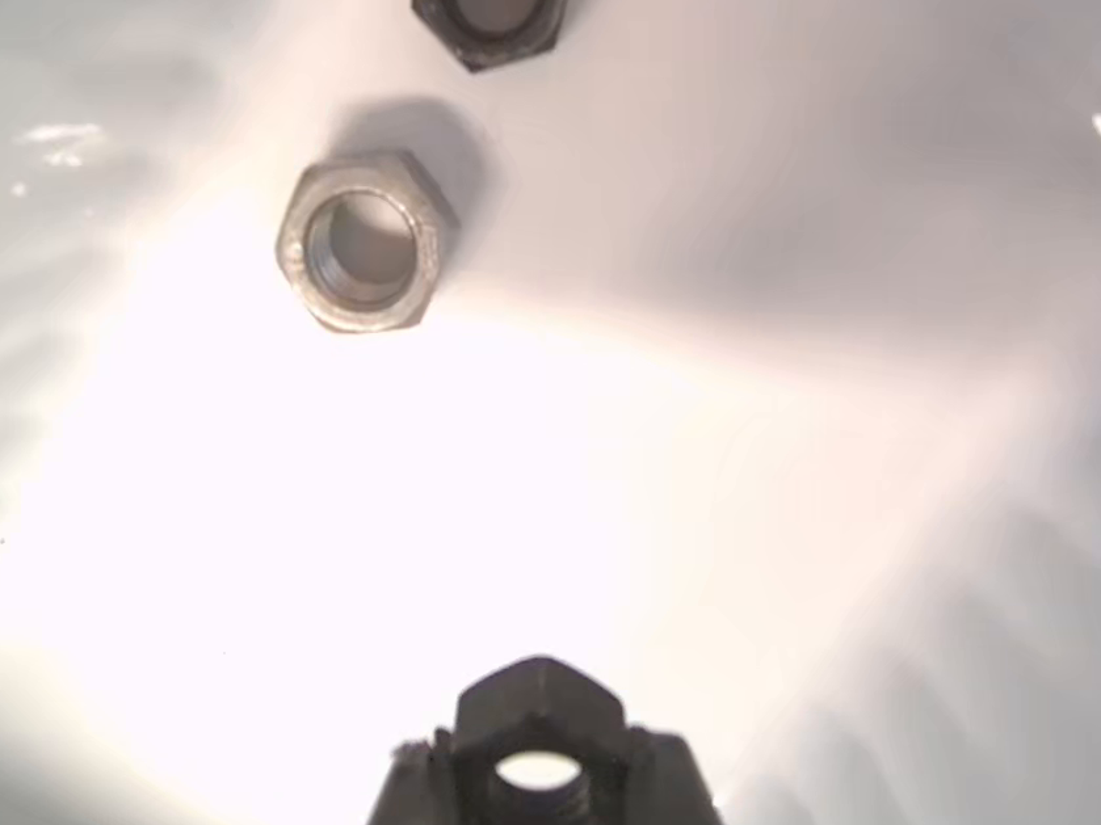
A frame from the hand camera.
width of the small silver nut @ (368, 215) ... 1 inch
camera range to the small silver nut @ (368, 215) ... 5 inches
